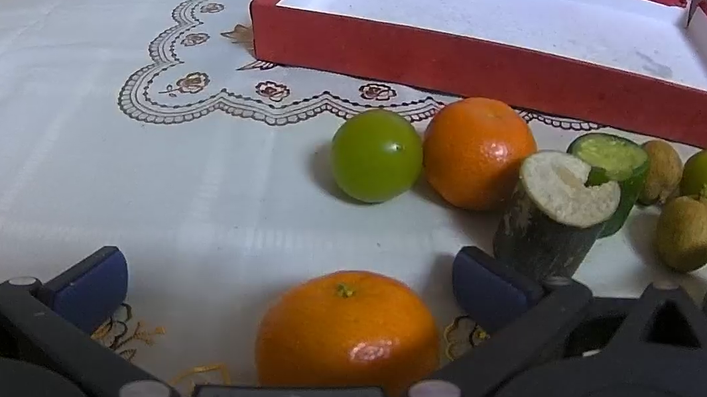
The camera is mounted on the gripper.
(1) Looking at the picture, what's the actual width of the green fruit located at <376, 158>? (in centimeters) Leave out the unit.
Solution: 3.3
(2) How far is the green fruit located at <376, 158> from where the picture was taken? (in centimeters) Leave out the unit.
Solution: 16.7
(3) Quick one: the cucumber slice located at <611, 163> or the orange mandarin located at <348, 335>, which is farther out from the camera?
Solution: cucumber slice
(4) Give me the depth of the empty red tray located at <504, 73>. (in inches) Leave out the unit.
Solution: 8.7
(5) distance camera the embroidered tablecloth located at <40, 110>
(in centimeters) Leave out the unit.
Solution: 24.3
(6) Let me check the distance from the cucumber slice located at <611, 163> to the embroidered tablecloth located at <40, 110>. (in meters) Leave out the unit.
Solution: 0.266
